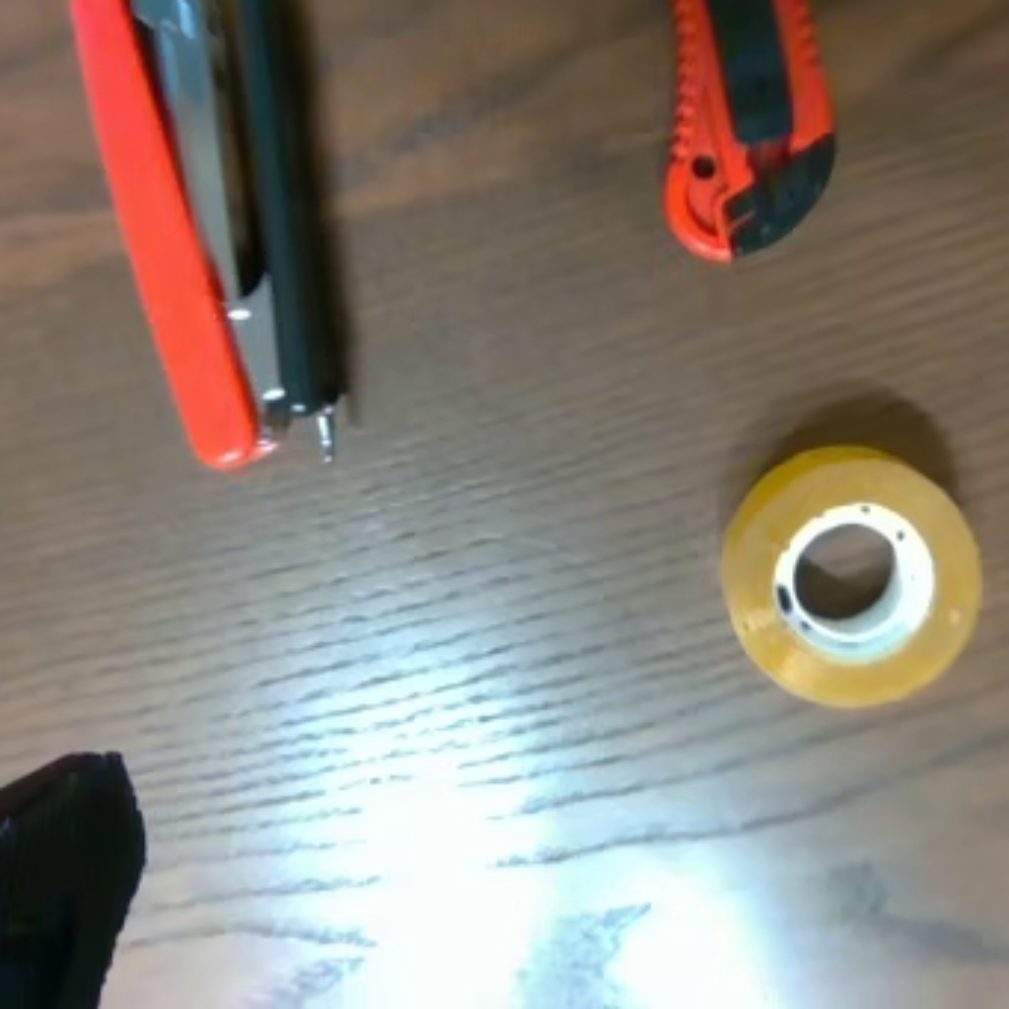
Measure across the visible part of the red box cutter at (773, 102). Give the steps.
Actual size ≈ 3.2 cm
Opposite edges: (676, 102), (829, 102)
Size in the image = 829 - 676 = 153 px
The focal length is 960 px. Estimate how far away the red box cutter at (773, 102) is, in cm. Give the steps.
Depth = focal length × actual size / size in the image = 960 × 3.2 / 153 = 20.1 cm
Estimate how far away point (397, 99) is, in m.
0.209
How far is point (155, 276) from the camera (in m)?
0.197
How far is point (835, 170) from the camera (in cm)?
20.9
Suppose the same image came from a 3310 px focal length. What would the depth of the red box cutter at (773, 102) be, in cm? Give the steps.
Depth = focal length × actual size / size in the image = 3310 × 3.2 / 153 = 69.2 cm
